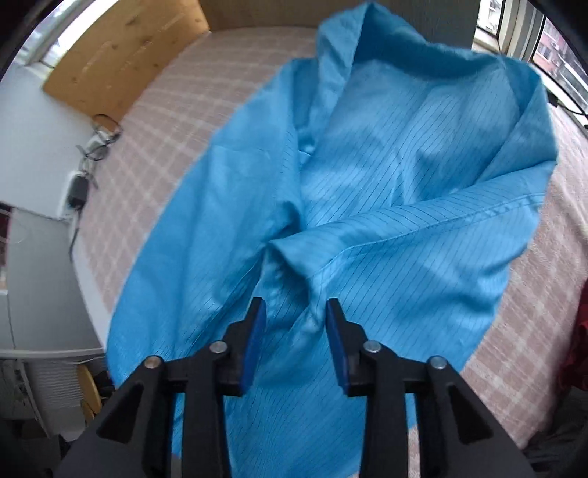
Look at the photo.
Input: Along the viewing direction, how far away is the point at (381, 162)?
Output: 15.7cm
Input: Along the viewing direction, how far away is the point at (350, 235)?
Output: 13.9cm
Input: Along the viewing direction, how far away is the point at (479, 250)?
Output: 12.0cm
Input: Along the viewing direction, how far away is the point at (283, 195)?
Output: 15.5cm
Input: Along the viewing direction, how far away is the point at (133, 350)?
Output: 20.6cm
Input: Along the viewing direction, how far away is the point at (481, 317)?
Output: 11.6cm
